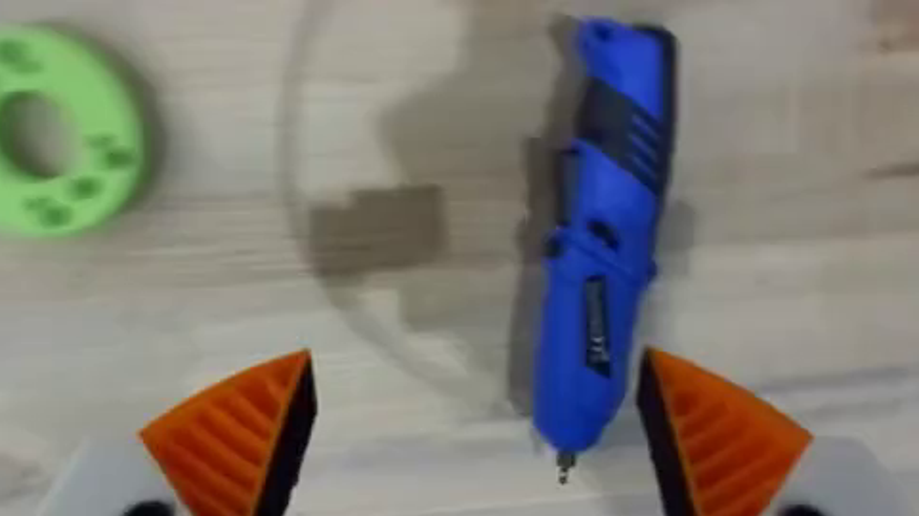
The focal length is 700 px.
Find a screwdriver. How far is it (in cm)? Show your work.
Location: (612, 169)
Edges: (545, 245), (653, 261)
Size in the image = sqrt((653 - 545)^2 + (261 - 245)^2) = 109 px
Real size: about 5.0 cm
Depth = focal length * real size / size in the image = 700 * 5.0 / 109 = 32.1 cm
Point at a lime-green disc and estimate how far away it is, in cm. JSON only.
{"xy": [18, 60], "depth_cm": 29.2}
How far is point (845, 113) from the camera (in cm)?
34.1
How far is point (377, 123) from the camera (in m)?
0.329
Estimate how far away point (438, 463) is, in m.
0.391
